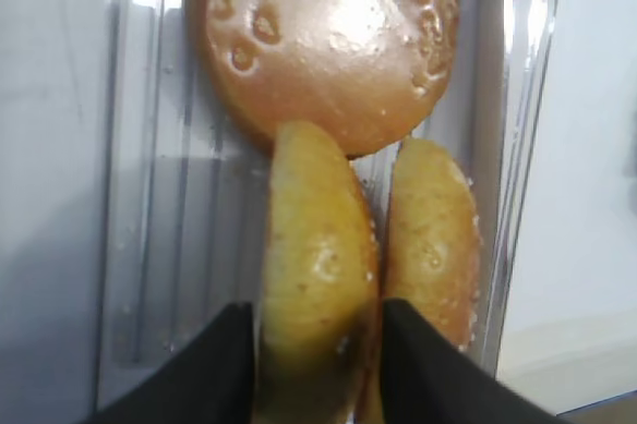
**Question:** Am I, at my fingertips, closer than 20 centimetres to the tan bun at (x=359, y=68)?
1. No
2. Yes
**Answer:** 2.

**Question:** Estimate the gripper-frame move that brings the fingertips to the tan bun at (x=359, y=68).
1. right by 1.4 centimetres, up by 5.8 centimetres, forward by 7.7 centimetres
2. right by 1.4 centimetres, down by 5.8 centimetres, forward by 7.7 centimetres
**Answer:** 1.

